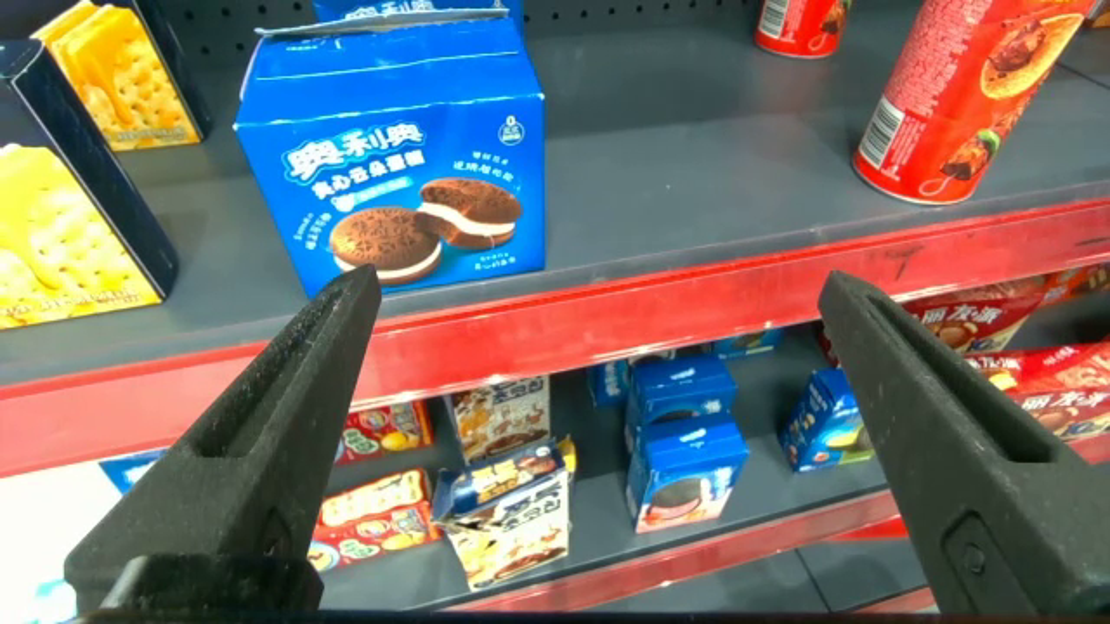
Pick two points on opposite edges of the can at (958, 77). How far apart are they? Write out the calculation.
Actual size ≈ 6.6 cm
Edge pixels: (906, 44), (1019, 116)
Apparent size = sqrt((1019 - 906)^2 + (116 - 44)^2) = 134 px
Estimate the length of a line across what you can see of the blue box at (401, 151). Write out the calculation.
Actual size ≈ 10.8 cm
Edge pixels: (254, 171), (543, 133)
Apparent size = sqrt((543 - 254)^2 + (171 - 133)^2) = 291 px
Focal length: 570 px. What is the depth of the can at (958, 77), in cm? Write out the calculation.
Distance from the camera = focal length * actual size / apparent size = 570 * 6.6 / 134 = 28.1 cm
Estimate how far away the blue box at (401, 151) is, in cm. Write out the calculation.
Distance from the camera = focal length * actual size / apparent size = 570 * 10.8 / 291 = 21.2 cm
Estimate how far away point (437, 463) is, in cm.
64.3
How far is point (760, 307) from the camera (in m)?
0.302
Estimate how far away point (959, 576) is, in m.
0.081
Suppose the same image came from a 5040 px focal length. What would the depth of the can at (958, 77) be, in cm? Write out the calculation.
Distance from the camera = focal length * actual size / apparent size = 5040 * 6.6 / 134 = 248.2 cm
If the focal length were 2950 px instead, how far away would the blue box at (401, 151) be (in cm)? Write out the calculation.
Distance from the camera = focal length * actual size / apparent size = 2950 * 10.8 / 291 = 109.5 cm
